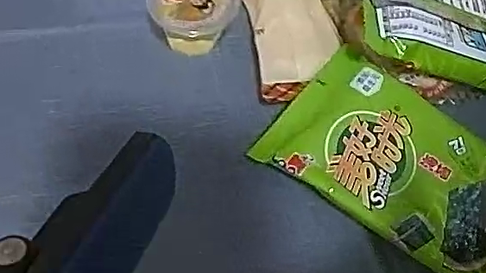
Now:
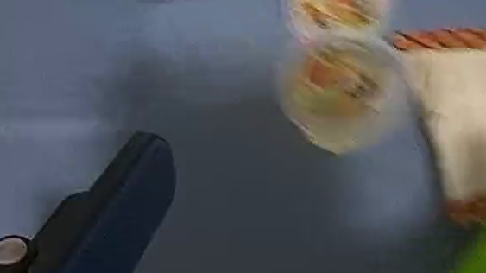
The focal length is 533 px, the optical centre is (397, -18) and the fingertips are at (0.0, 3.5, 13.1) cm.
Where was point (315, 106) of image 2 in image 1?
[172, 15]
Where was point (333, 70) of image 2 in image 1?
out of view
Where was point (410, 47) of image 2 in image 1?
out of view
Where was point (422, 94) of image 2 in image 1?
[253, 18]
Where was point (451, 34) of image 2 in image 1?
out of view
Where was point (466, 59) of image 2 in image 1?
out of view
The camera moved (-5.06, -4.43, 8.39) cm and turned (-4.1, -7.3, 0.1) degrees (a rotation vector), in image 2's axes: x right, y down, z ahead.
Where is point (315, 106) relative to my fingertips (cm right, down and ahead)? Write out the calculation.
In image 1: (172, 15)
Lens distortion: large, but it has little effect on this depth
Without the rotation = (172, 15) rotated by (4.1, 7.3, -0.1) degrees = (249, -24)
Disparity in y = -24 - 106 = -130 px
Pixels from centre = -24 - (-18) = -6 px
Depth = (focal length * move down - pixels from centre * move ahead) / disparity = (533 * (-4.43) - (-6) * 8.39) / (-130) = (-2361.19 - (-50.34)) / (-130) = -2310.85 / (-130) = 17.8 cm
Right of the camera ~ -2.8 cm
Down from the camera ~ 4.3 cm
From the fingertips = (right, down, depth) - fingertips = (-2.8, 4.3, 17.8) - (0.0, 3.5, 13.1) = (-2.8, 0.8, 4.7) cm
Would closing now pinch that exact spot? no
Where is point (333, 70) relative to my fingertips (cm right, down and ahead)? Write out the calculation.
In image 1: out of view, so can't triangulate
Depth ~ 18.4 cm
Right of the camera = (x - centre x) * depth / focal length = (333 - 397) * 18.4 / 533 = -2.2 cm
Down from the camera = (y - centre y) * depth / focal length = (70 - (-18)) * 18.4 / 533 = 3.0 cm
From the fingertips = (right, down, depth) - fingertips = (-2.2, 3.0, 18.4) - (0.0, 3.5, 13.1) = (-2.2, -0.5, 5.3) cm
Would closing now pinch that exact spot? no
